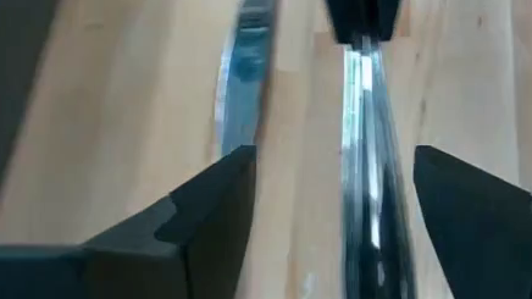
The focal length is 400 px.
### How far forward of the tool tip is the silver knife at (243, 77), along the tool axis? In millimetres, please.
About 78 millimetres

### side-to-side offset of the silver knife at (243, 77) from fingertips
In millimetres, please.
Left: 37 millimetres

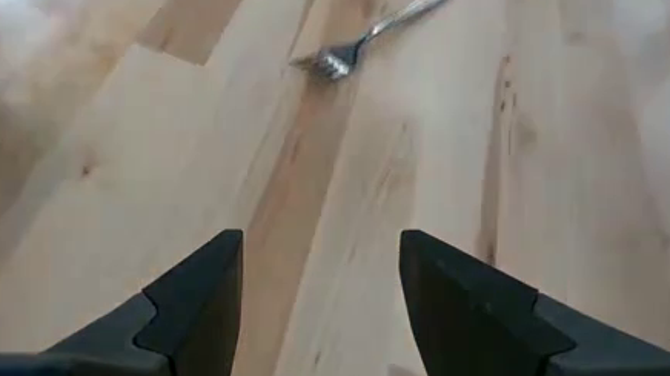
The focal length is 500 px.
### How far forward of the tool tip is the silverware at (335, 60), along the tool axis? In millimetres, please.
About 211 millimetres

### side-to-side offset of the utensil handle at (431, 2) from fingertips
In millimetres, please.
Right: 100 millimetres

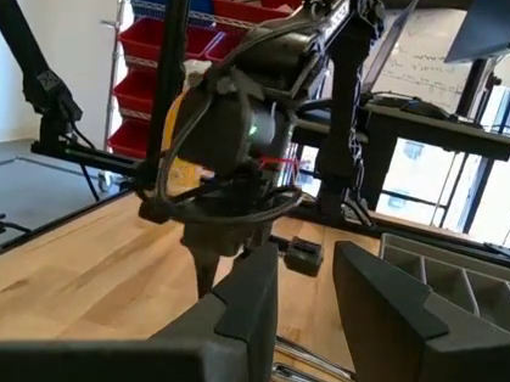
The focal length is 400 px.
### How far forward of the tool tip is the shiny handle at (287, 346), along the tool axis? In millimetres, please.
About 216 millimetres

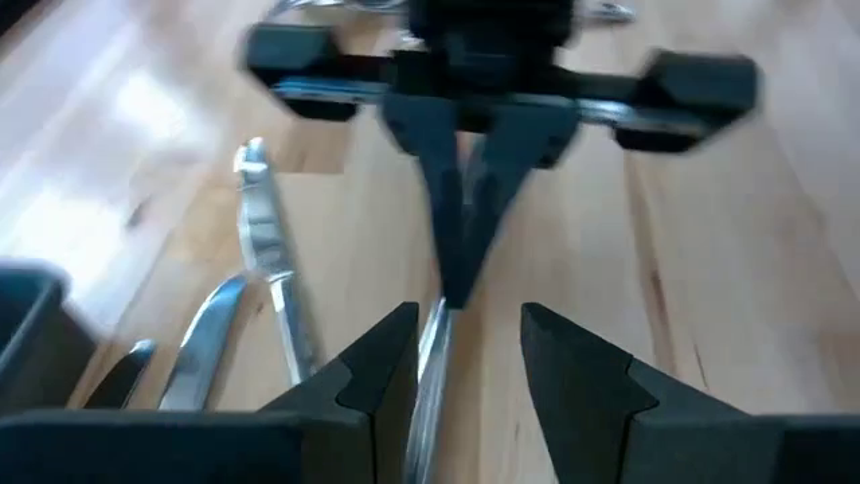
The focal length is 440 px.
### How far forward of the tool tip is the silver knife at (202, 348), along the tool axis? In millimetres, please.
About 77 millimetres

